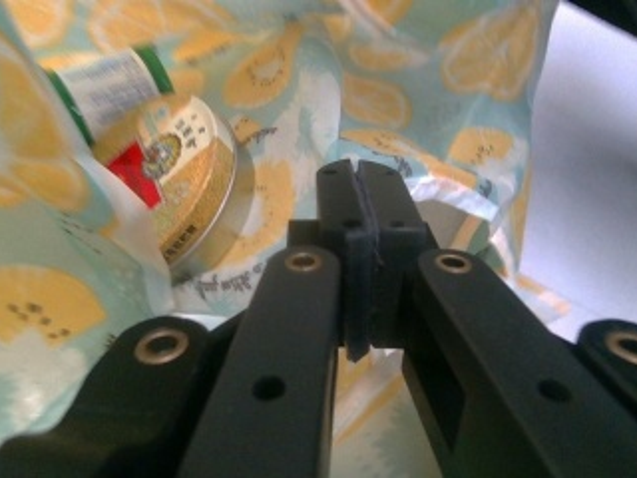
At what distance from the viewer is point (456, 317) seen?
68 mm

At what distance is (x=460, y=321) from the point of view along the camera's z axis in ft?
0.221

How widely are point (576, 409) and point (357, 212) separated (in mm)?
57

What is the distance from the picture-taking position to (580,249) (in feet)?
0.806

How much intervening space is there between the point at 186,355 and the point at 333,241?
0.040 metres

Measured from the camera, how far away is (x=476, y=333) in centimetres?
6.5

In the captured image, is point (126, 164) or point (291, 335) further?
point (126, 164)

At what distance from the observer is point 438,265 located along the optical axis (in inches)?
3.28

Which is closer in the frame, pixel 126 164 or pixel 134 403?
pixel 134 403

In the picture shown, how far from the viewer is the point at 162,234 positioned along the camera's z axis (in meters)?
0.164

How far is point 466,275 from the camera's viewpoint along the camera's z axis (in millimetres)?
80

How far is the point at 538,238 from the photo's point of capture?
0.241 metres

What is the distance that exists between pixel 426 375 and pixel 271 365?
0.039m

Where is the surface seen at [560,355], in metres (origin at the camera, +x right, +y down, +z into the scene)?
(0.034, 0.016, 0.060)

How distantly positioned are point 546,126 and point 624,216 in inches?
2.97

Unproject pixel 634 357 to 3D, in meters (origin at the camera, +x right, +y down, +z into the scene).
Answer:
(0.046, 0.017, 0.062)

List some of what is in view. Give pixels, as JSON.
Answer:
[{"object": "bag", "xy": [458, 150]}, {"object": "gold-lidded can", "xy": [192, 184]}]
